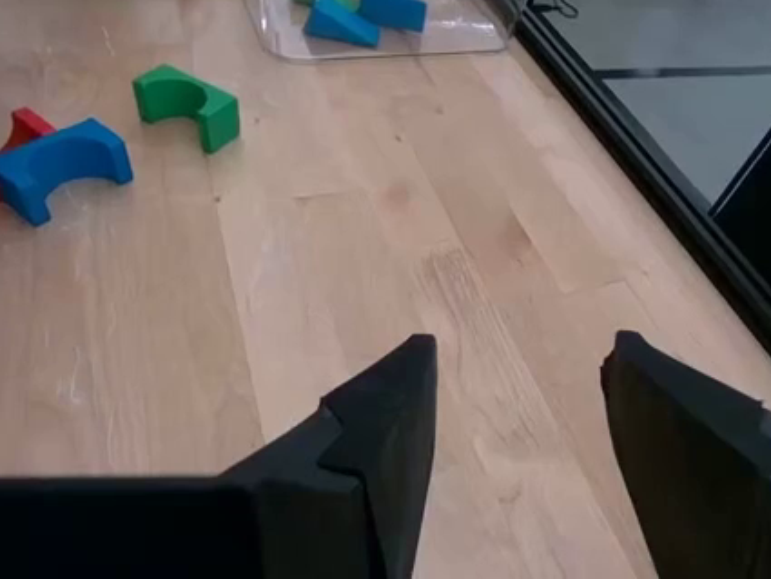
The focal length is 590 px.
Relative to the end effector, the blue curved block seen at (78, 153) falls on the left.
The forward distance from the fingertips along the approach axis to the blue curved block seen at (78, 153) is 0.238 m.
